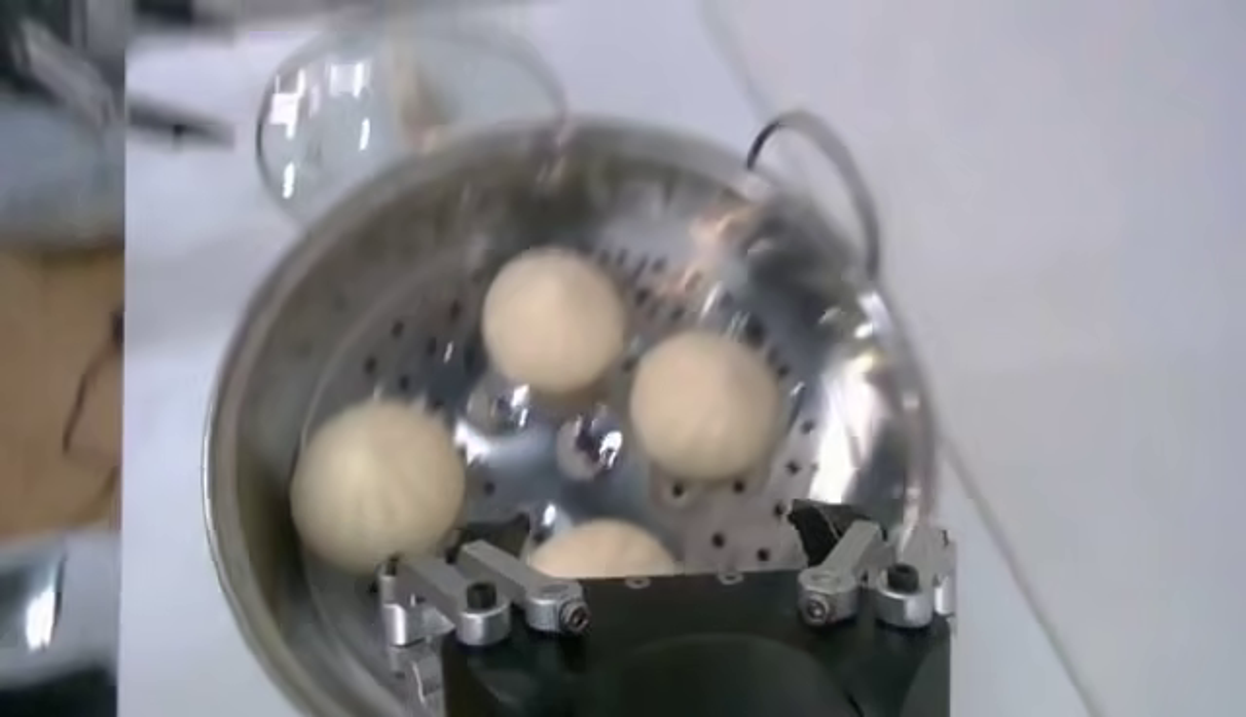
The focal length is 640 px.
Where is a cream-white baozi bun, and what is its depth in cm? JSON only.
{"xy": [378, 486], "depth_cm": 27.7}
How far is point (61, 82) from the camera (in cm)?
37.1
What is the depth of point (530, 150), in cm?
33.8
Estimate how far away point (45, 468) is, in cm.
113.6
